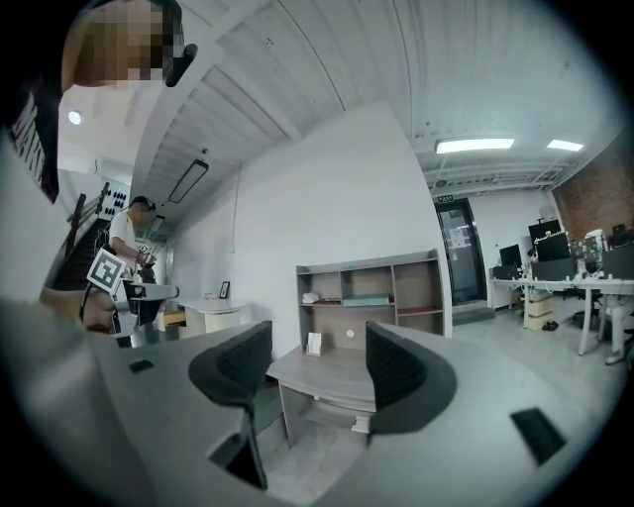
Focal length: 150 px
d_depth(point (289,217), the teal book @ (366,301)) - 514 mm
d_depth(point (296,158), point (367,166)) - 335 mm
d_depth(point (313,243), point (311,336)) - 213 mm
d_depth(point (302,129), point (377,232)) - 456 mm
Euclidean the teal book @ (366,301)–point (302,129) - 1792 mm
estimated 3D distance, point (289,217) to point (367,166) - 750 mm
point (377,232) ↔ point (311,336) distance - 812 mm
